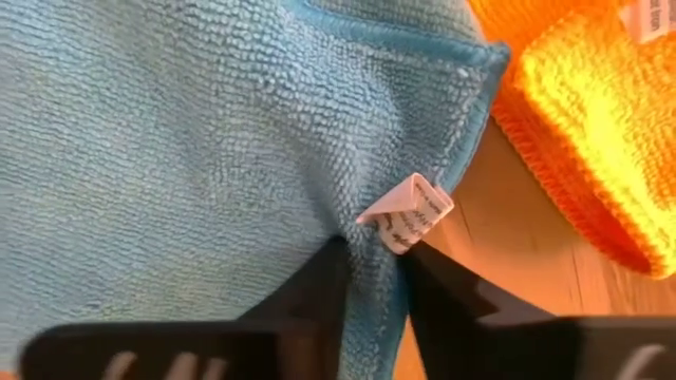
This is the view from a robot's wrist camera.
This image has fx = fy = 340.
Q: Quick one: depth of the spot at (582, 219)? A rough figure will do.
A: 9 centimeters
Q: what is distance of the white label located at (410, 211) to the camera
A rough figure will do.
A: 9 centimeters
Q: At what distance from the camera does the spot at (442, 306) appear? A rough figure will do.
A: 7 centimeters
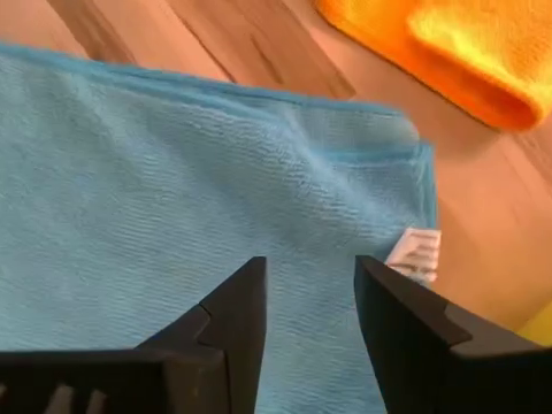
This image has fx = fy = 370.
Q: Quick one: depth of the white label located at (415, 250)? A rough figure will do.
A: 16 centimeters
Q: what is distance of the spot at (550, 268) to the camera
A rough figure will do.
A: 17 centimeters
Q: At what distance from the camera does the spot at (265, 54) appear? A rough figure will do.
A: 17 centimeters
